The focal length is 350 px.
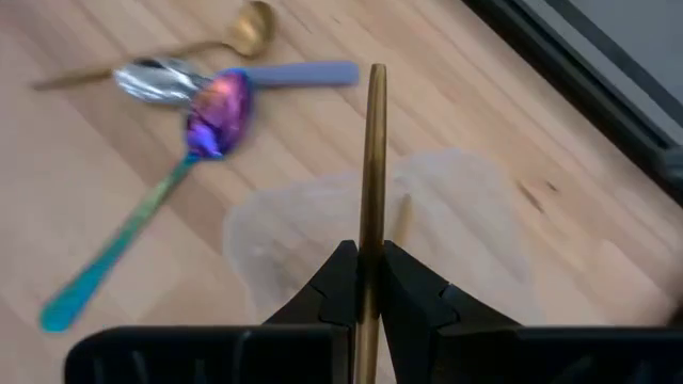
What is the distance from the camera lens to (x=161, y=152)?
24.5 cm

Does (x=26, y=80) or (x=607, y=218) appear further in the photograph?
(x=607, y=218)

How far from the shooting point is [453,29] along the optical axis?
0.283 m

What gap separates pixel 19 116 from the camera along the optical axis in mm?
240

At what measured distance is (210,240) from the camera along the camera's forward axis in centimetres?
23.9

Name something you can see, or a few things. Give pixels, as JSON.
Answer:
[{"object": "gold utensil", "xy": [374, 160]}, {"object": "clear plastic tray", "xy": [427, 228]}]

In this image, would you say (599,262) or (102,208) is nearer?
(102,208)

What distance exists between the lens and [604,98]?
275mm

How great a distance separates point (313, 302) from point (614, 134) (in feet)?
1.040

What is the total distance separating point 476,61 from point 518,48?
4.0 centimetres

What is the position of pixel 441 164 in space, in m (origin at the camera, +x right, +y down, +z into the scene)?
(0.077, -0.022, 0.263)

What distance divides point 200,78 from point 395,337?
0.771 feet

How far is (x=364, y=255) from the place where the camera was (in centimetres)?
9.6

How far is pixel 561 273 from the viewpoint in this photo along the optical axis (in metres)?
0.258

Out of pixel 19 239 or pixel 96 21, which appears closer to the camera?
pixel 19 239

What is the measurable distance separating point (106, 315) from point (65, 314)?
25mm

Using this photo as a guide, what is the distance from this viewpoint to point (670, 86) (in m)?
0.282

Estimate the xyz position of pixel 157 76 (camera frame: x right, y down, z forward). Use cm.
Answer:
(-12.7, -8.2, 24.0)
